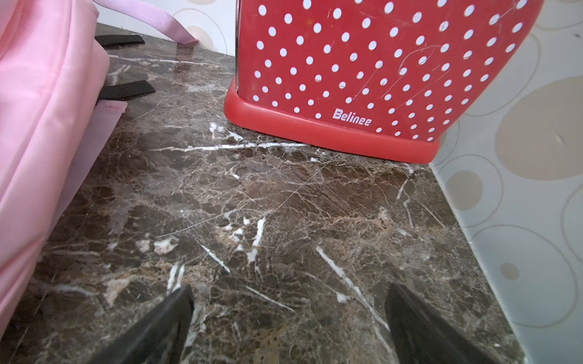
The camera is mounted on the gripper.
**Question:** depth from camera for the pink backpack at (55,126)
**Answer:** Somewhere near 12.3 centimetres.

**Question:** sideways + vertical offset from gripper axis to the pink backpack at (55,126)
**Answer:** Correction is 14.3 centimetres left and 6.0 centimetres up.

